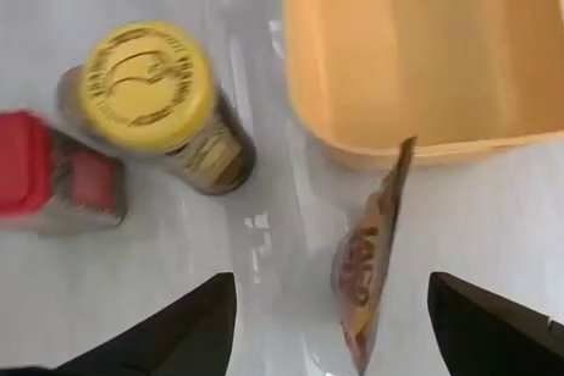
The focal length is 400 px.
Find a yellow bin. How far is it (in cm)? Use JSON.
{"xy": [437, 73], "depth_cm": 24.4}
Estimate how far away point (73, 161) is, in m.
0.199
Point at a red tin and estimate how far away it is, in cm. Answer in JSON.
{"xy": [0, 165], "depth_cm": 17.3}
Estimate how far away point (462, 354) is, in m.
0.088
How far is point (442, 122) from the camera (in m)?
0.239
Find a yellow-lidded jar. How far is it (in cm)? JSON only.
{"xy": [156, 99], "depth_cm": 14.3}
